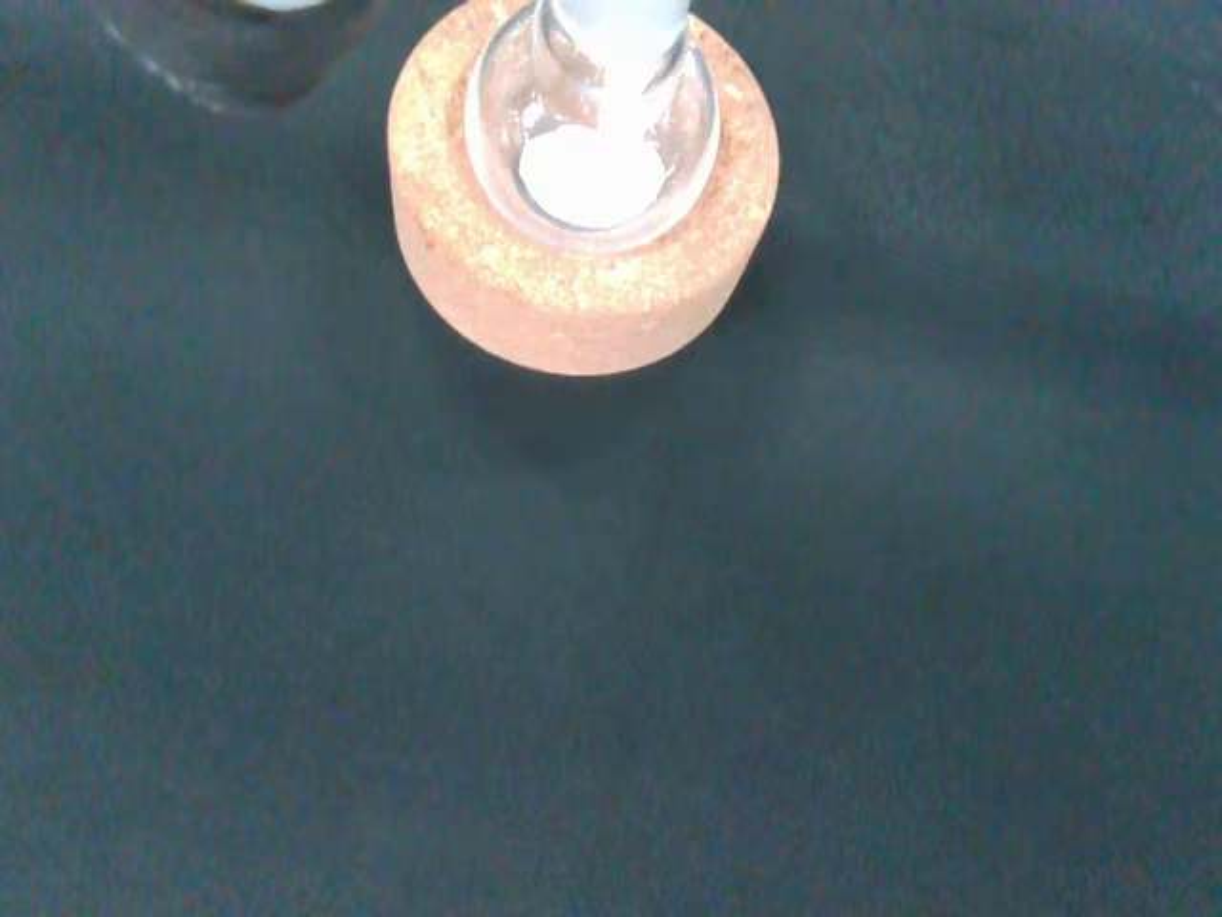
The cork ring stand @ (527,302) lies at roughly 0.222 m from the camera.
